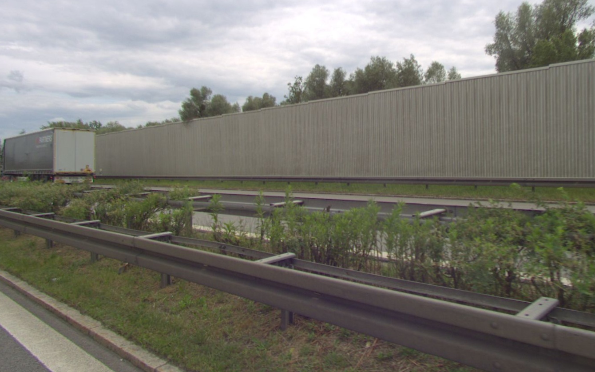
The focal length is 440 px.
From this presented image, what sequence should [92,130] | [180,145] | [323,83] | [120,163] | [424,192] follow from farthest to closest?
[323,83] > [120,163] > [180,145] > [92,130] > [424,192]

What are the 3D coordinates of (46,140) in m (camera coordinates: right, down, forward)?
(-16.96, -3.05, 31.39)

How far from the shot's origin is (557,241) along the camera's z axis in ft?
9.04

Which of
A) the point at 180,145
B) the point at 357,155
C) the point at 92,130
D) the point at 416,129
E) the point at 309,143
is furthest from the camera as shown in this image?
the point at 180,145

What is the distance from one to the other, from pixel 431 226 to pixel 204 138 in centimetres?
2870

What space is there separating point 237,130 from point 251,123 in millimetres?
1439

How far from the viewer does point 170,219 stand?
35.5 ft

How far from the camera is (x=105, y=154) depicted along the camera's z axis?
98.7 feet

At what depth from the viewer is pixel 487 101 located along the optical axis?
16459mm

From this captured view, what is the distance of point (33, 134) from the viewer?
110 ft

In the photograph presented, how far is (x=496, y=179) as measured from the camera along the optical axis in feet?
47.5

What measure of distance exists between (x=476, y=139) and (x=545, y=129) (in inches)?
100

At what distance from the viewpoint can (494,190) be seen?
1510 centimetres

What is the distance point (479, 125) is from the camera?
16743mm

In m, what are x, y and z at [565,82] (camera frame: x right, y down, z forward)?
(9.21, -3.45, 14.44)

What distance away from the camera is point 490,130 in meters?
16.4

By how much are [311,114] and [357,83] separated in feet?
120

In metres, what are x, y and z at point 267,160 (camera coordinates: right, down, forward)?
(-1.73, -1.48, 26.18)

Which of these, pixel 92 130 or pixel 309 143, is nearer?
pixel 309 143

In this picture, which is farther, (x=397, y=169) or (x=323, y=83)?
(x=323, y=83)

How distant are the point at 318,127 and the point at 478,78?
346 inches

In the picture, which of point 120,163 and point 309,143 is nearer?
point 309,143

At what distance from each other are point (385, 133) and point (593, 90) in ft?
27.7
